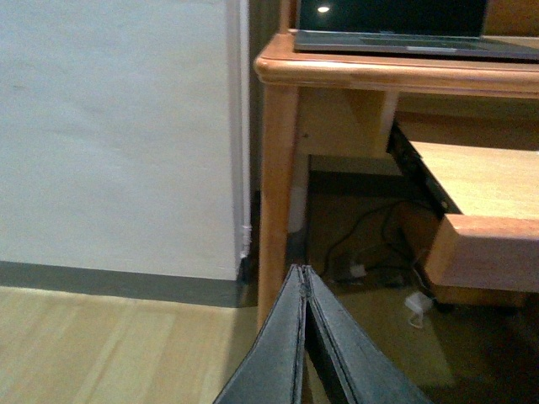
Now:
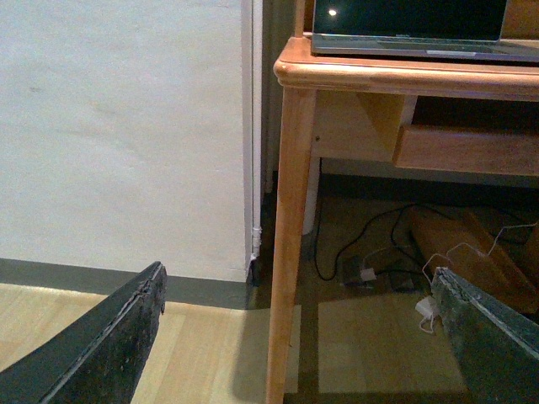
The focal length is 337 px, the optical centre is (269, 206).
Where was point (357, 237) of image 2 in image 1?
[348, 234]
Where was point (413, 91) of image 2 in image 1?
[393, 87]
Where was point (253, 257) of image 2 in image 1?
[243, 255]
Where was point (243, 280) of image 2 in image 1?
[233, 278]
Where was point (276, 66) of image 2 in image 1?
[257, 63]
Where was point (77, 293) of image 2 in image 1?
[66, 293]
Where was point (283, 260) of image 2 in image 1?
[269, 257]
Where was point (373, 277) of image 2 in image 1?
[363, 273]
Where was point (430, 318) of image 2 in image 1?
[420, 313]
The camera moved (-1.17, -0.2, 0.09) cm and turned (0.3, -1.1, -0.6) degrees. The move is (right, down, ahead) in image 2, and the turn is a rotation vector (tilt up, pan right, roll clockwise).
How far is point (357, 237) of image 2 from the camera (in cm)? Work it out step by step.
Same point in image 1: (348, 234)
Lens distortion: small
Without the rotation = (348, 234) rotated by (-0.3, 1.1, 0.6) degrees = (355, 237)
Parallax in x = 355 − 357 = -2 px, too small to triangulate
Depth ≈ 137.8 cm
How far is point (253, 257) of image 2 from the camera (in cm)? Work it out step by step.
Same point in image 1: (243, 255)
Lens distortion: small
Without the rotation = (243, 255) rotated by (-0.3, 1.1, 0.6) degrees = (249, 256)
Parallax in x = 249 − 253 = -4 px, too small to triangulate
Depth ≈ 95.8 cm
